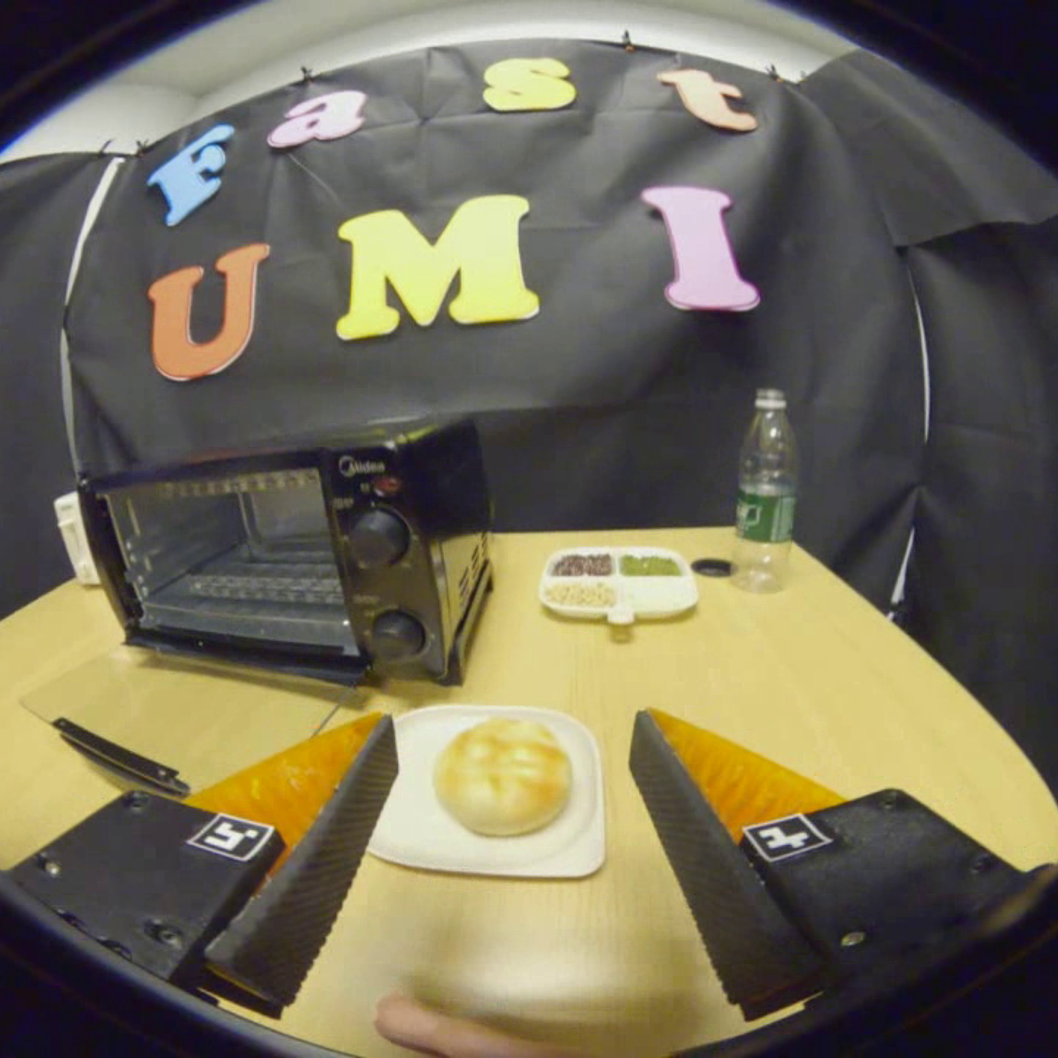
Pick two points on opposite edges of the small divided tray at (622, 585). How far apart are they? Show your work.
Physical span ≈ 16.0 cm
Edges: (540, 585), (695, 585)
Span in pixels = 695 - 540 = 155 px
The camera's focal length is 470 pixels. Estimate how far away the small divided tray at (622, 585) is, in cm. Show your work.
Depth = focal length × physical span / span in pixels = 470 × 16.0 / 155 = 48.5 cm
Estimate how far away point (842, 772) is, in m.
0.194
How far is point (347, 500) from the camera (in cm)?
27.7
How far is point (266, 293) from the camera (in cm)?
67.3
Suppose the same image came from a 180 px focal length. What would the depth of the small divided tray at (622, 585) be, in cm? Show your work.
Depth = focal length × physical span / span in pixels = 180 × 16.0 / 155 = 18.6 cm
